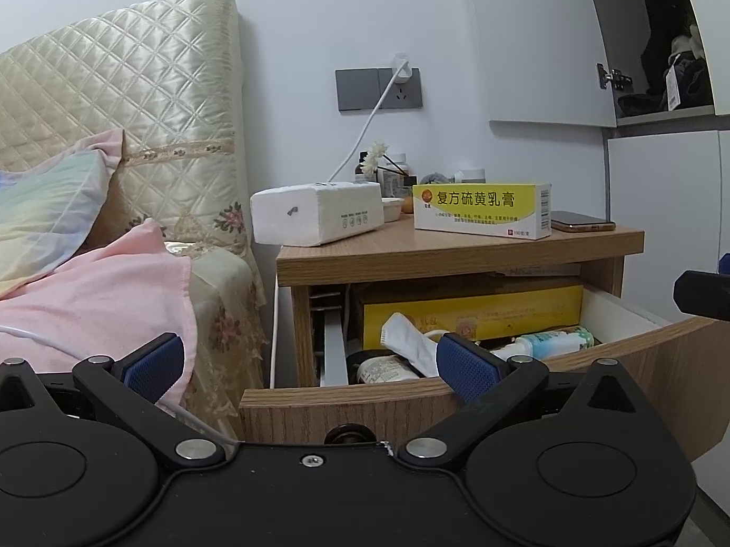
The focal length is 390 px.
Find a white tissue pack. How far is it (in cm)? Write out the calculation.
Position in the image: (307, 215)
Opposite edges: (314, 183), (320, 244)
Size in the image = √((320 − 314)² + (244 − 183)²) = 61 px
True size ≈ 5.6 cm
Depth = focal length × true size / size in the image = 390 × 5.6 / 61 = 35.8 cm
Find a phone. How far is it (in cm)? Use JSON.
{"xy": [570, 222], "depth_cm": 35.0}
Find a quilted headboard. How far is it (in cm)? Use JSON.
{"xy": [155, 70], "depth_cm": 60.6}
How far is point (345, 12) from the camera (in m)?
0.703
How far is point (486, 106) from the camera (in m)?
0.714
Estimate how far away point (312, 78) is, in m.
0.727
